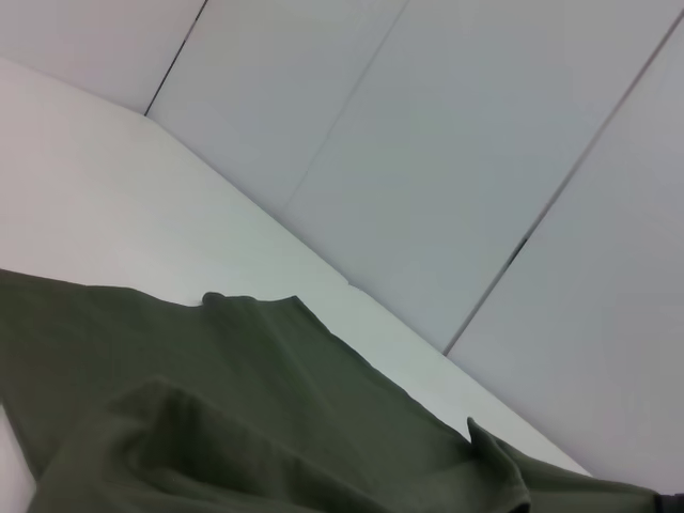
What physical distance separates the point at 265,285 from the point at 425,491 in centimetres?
33.6

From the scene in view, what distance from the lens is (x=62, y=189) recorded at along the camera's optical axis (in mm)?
669

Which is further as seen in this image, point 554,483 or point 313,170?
point 313,170

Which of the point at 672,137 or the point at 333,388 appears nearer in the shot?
the point at 333,388

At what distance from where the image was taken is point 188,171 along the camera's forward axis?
1.09 metres

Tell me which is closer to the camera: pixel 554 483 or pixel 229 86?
pixel 554 483

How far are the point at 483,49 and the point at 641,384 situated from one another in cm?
53.5

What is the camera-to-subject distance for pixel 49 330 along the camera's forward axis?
0.41 meters

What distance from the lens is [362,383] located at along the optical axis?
64.2 centimetres

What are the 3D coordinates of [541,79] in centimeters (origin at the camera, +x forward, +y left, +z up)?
(95.5, -30.0, 26.4)

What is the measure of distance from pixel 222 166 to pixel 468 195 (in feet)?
1.58

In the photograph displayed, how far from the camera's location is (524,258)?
3.085 ft

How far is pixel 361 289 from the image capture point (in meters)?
1.06

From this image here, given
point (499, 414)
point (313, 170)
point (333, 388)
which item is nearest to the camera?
point (333, 388)

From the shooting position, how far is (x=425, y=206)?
1.02 metres

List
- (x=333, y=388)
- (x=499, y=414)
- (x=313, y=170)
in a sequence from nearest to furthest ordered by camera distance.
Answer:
(x=333, y=388), (x=499, y=414), (x=313, y=170)

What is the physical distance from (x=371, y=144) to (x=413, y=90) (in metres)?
0.11

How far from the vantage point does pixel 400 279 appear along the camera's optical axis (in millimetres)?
1032

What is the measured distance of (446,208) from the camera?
1007mm

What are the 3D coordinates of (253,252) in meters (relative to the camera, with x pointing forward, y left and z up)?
(0.873, 0.109, 0.011)

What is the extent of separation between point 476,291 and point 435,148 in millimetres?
236

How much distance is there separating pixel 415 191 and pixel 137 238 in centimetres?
50.3

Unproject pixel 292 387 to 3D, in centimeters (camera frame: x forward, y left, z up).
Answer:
(54.3, 3.6, -10.6)
